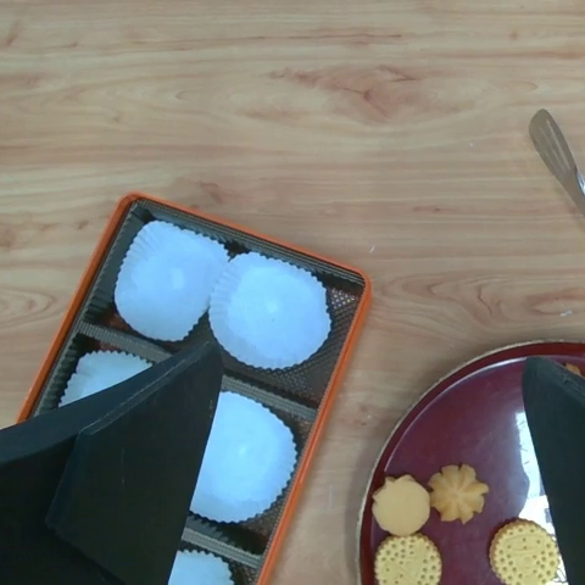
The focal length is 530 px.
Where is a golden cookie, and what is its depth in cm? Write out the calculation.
Pixel: (457, 499)
Edge pixels: (440, 470), (474, 515)
Size in the image = √((474 - 440)² + (515 - 470)²) = 56 px
Actual size ≈ 4.0 cm
Distance = focal length · actual size / size in the image = 530 · 4.0 / 56 = 37.9 cm
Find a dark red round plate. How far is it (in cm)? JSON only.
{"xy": [463, 425], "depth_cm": 40.4}
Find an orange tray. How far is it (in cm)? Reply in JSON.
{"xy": [295, 390], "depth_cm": 40.2}
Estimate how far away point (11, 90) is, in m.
0.47
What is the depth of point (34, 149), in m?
0.46
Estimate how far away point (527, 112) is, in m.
0.46
